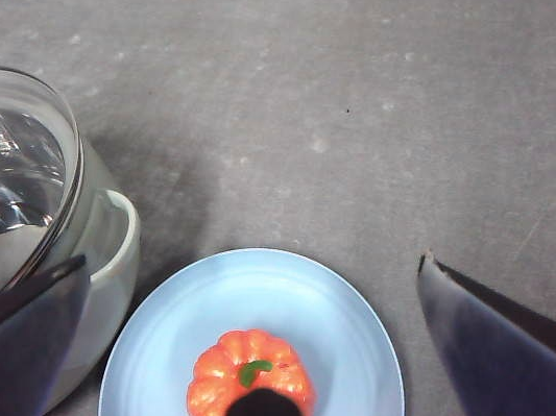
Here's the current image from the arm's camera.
Looking at the image, how far left or right of the fingertips is the pumpkin near <247, 387>, in millimetres?
Answer: Left: 4 mm
Operator question: how far should I jog the arm left/right and up/down to center on the plate near <352, 366>, in millimetres?
Answer: Right: 67 mm, then down: 169 mm
How far ahead of the fingertips, along the approach axis, is the plate near <352, 366>, in millimetres?
Answer: 142 mm
